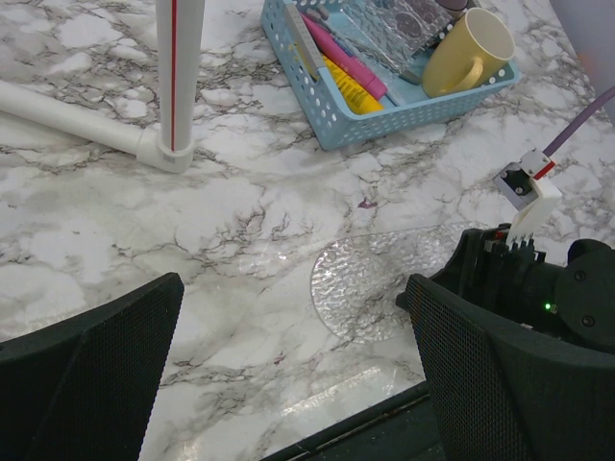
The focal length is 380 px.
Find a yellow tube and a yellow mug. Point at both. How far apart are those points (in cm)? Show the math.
Yellow tube: pixel (361, 103), depth ≈ 45.4 cm
Yellow mug: pixel (477, 48), depth ≈ 44.3 cm
Difference in the image plane ≈ 15.0 cm
Depth difference = 45.4 - 44.3 = 1.1 cm
Distance = sqrt(difference in the image plane^2 + depth difference^2) = sqrt(15.0^2 + 1.1^2) = 15.0 cm
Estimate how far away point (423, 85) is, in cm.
53.6
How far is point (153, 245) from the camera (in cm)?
35.2
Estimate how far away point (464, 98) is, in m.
0.47
